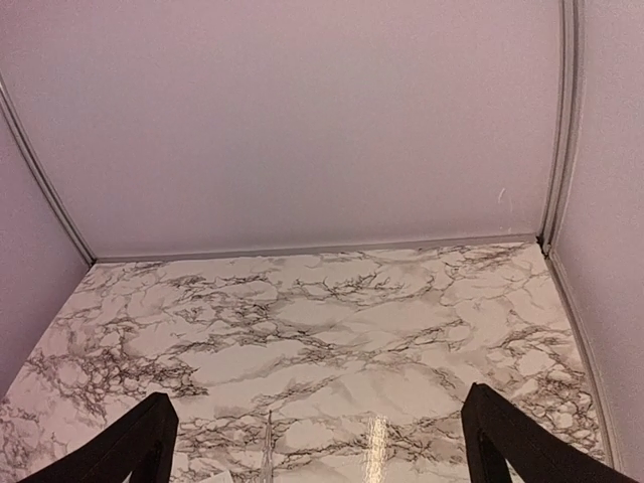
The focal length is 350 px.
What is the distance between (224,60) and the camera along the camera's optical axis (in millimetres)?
507

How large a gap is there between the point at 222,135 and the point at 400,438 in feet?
1.84

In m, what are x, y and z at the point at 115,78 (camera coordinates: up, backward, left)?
(0.310, -0.546, 0.385)

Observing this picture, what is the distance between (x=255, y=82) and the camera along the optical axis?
1.719ft

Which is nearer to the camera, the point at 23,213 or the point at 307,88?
the point at 307,88

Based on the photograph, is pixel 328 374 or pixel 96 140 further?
pixel 96 140

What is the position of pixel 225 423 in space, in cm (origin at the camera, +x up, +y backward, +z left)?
(-26.1, -43.5, 12.6)

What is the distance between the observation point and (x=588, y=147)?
0.41 metres

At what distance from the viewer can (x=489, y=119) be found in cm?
48.9

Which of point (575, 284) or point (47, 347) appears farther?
point (47, 347)

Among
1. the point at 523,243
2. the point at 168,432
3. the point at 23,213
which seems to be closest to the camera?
the point at 168,432

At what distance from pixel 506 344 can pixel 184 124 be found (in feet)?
2.16

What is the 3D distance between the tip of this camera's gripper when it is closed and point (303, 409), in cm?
38.6

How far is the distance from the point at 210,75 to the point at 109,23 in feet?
0.79

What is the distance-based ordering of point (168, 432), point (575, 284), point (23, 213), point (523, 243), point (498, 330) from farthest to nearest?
point (23, 213), point (523, 243), point (575, 284), point (498, 330), point (168, 432)

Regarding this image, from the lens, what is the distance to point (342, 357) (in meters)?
0.49

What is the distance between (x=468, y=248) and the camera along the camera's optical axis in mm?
609

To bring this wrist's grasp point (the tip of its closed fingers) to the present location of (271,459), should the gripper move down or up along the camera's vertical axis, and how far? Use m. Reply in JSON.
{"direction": "down", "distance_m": 0.232}

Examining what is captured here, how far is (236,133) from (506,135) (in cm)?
46.6

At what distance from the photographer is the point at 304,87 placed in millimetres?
518

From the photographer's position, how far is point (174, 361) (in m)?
0.54

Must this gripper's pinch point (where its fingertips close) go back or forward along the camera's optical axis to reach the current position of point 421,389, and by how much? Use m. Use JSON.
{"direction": "forward", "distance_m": 0.326}

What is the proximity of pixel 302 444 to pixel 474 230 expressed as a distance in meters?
0.49

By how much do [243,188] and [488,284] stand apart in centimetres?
48.6

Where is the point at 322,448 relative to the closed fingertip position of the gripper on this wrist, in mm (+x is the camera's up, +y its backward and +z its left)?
(-213, -290, -8)

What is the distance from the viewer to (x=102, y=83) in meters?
0.56

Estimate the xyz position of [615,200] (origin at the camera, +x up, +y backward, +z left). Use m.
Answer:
(0.053, -0.350, -0.415)
